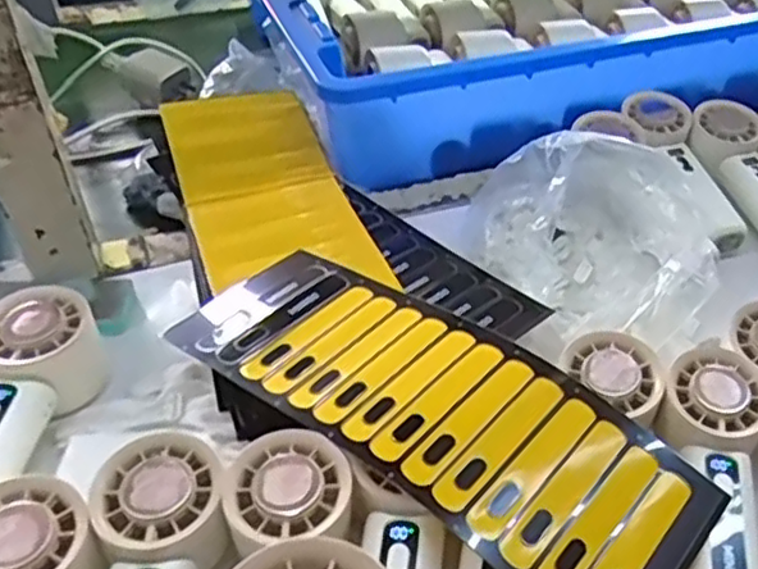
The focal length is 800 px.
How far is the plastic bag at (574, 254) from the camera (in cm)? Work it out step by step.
Endpoints: (461, 249), (718, 249)
True size ≈ 16.8 cm
Apparent size = 718 − 461 = 257 px
Depth = focal length × true size ÷ apparent size = 800 × 16.8 ÷ 257 = 52.3 cm
